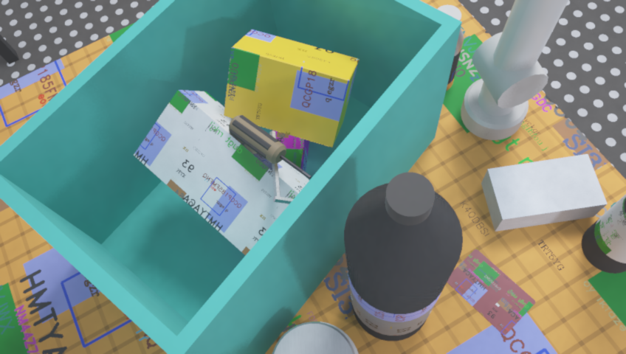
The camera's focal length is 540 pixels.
1. depth of the card at pixel (490, 291)
(A) 60.9 cm
(B) 39.6 cm
A
2. Say the depth of the box at pixel (216, 169).
(A) 54.6 cm
(B) 25.0 cm
A
3. Can you tell how far the bottle at pixel (399, 254) is from the camera?
(A) 36.5 cm
(B) 209.7 cm
(C) 117.1 cm
(D) 65.4 cm
A
4. farther from camera: the surface at (270, 113) or the surface at (468, 183)?
(A) the surface at (270, 113)
(B) the surface at (468, 183)
B
5. Say which is nearer to the lens: the surface at (122, 181) or the surface at (111, 55).
(A) the surface at (122, 181)
(B) the surface at (111, 55)
B
